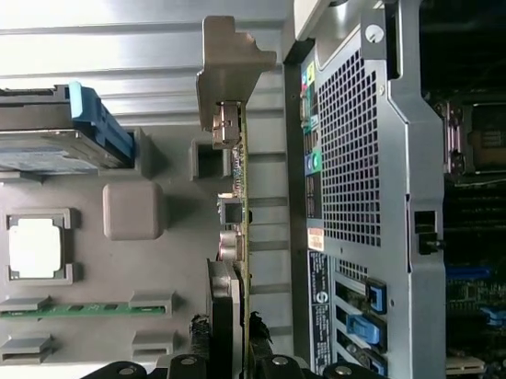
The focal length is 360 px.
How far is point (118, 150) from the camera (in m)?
0.245
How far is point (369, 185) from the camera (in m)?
0.199
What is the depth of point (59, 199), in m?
0.318
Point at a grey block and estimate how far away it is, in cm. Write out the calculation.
Position in the image: (134, 213)
Opposite edges: (103, 211), (165, 209)
Span in pixels = sqrt((165 - 103)^2 + (211 - 209)^2) = 62 px
Real span ≈ 3.1 cm
Depth = focal length * real span / span in pixels = 360 * 3.1 / 62 = 18.0 cm
